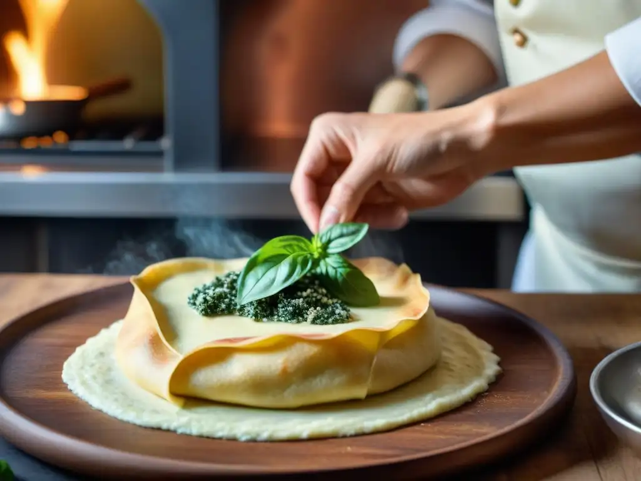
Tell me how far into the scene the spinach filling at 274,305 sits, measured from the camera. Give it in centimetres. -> 68.9 centimetres
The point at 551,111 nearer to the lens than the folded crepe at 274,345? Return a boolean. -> false
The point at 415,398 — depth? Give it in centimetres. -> 64.8 centimetres
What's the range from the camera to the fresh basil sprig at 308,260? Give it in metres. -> 0.696 metres
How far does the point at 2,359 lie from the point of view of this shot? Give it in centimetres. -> 70.5 centimetres
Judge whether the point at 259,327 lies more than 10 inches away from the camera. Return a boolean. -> true
